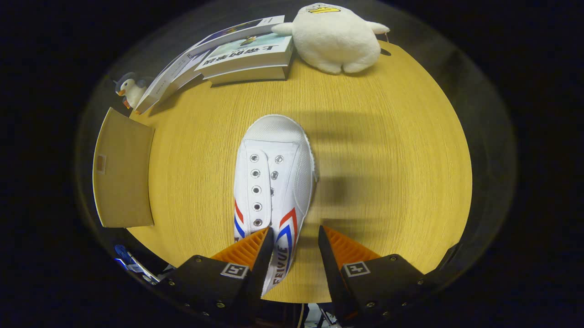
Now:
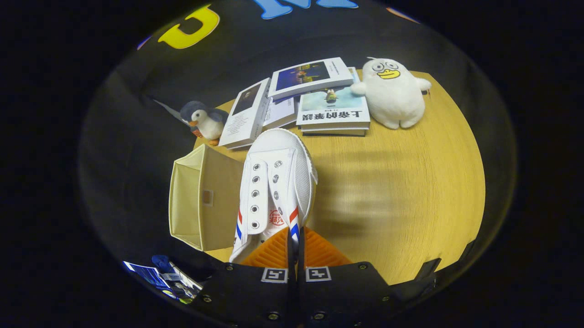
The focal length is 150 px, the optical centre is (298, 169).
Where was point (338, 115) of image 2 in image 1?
[245, 52]
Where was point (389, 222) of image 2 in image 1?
[315, 213]
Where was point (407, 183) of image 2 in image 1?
[347, 148]
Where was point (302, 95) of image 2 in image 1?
[219, 46]
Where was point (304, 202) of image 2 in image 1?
moved
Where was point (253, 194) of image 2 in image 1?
moved
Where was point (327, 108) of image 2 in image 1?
[236, 49]
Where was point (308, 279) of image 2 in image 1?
on the gripper
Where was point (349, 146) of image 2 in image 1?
[258, 94]
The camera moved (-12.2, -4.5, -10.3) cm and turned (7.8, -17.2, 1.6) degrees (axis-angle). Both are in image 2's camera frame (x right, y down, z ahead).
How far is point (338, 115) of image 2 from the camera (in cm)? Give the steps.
Same point in image 1: (245, 52)
Lens distortion: too large to triangulate
Depth ≈ 29.4 cm
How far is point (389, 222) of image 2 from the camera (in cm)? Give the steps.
Same point in image 1: (315, 213)
Lens distortion: too large to triangulate
Depth ≈ 26.1 cm
